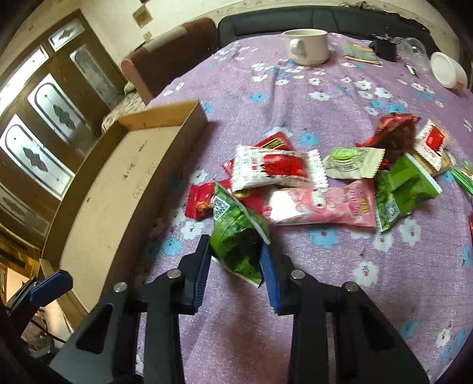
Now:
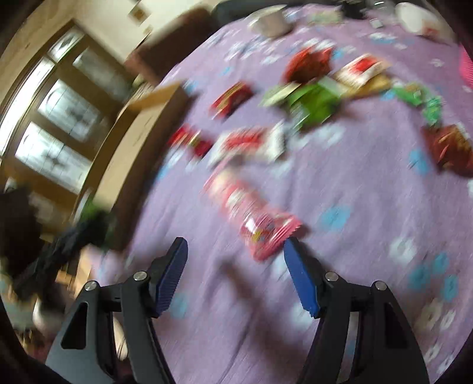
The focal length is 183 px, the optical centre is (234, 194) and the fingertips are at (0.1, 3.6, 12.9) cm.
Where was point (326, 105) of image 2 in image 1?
[416, 196]
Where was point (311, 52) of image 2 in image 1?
[408, 119]
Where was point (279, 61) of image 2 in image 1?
[334, 102]
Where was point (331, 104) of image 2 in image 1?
[423, 196]
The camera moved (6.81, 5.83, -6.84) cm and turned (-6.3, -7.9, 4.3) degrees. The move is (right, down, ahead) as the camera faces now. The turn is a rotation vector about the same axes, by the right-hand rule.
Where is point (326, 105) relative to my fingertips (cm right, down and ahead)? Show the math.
Same point in image 1: (416, 196)
Lens distortion: too large to triangulate
Depth by eye ≈ 13.2 cm
Right of the camera ≈ 8.1 cm
Down from the camera ≈ -7.8 cm
Offset = (right, down, depth) - fingertips = (8.1, -7.8, 13.2) - (0.1, 3.6, 12.9) = (8.0, -11.4, 0.3) cm
Between the fingers? no
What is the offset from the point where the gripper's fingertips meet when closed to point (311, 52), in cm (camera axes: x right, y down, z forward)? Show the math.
Same point in image 1: (408, 119)
Lens distortion: too large to triangulate
Depth by eye ≈ 12.5 cm
Right of the camera ≈ 7.5 cm
Down from the camera ≈ -13.9 cm
Offset = (right, down, depth) - fingertips = (7.5, -13.9, 12.5) - (0.1, 3.6, 12.9) = (7.4, -17.5, -0.4) cm
Between the fingers? no
